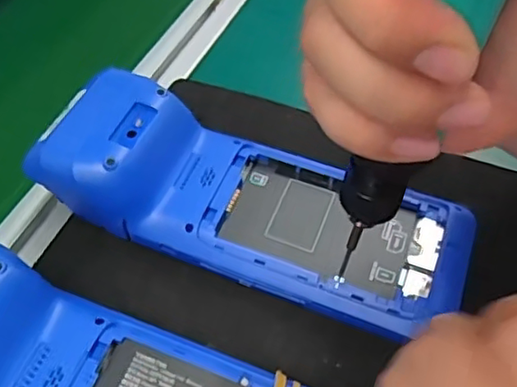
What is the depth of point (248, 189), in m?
0.285
